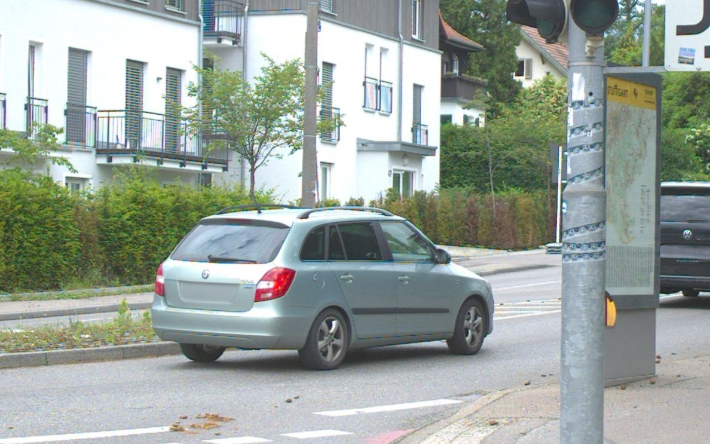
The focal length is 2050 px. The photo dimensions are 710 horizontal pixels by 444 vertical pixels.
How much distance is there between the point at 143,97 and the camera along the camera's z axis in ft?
169

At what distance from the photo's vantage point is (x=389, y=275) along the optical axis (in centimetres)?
1927

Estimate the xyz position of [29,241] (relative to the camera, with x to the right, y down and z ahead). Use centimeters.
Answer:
(-554, 32, 3488)

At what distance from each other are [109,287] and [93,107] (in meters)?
13.9

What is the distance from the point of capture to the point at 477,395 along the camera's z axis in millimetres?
16722

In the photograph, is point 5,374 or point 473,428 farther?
point 5,374

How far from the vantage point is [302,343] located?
18.2 metres

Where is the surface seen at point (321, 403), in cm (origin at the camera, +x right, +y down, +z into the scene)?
(-26, 139, 1586)

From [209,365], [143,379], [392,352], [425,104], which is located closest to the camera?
[143,379]

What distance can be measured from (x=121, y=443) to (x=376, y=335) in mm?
6381

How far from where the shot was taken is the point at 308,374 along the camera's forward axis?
1836 centimetres

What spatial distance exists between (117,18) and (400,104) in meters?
18.0

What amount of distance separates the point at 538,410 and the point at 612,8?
556 cm

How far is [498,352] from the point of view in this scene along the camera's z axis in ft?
69.6

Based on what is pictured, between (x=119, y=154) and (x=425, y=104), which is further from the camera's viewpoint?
(x=425, y=104)

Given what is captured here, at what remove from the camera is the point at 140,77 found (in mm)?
51435

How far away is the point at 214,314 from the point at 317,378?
107 cm

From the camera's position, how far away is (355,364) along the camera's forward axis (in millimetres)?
19450

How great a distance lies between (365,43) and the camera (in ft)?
208

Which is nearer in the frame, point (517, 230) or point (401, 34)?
point (517, 230)

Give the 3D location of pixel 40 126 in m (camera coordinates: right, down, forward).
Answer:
(-7.20, -2.18, 46.98)

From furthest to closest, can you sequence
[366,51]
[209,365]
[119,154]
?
[366,51] → [119,154] → [209,365]

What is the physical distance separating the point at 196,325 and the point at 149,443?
16.6ft
